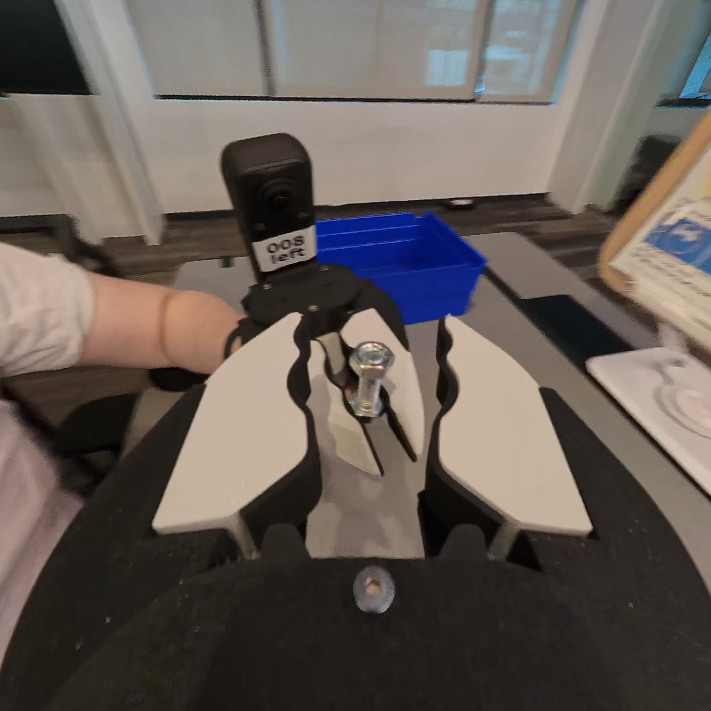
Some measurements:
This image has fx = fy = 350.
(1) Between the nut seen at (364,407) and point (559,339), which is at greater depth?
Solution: Point (559,339).
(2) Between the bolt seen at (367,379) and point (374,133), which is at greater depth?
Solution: Point (374,133).
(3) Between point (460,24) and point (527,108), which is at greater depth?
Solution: Point (527,108).
